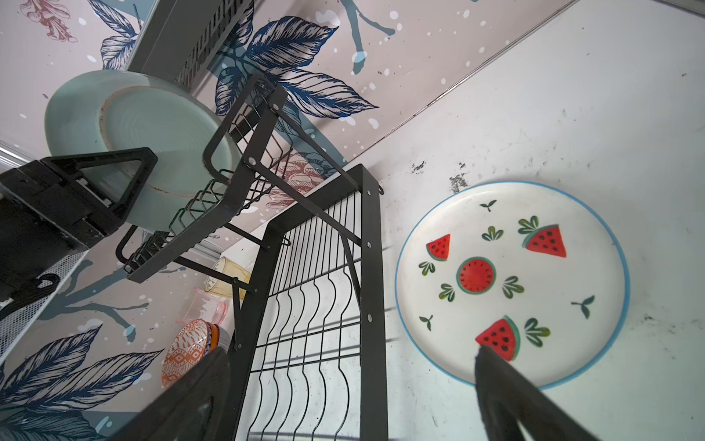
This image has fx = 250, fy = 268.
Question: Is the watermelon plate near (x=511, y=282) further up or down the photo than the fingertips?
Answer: up

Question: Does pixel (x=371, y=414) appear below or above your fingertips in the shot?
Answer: below

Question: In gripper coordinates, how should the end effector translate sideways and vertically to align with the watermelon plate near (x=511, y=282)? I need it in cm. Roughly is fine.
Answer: right: 16 centimetres, then down: 8 centimetres

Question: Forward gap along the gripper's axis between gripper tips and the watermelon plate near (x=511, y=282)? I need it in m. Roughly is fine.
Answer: 0.13 metres

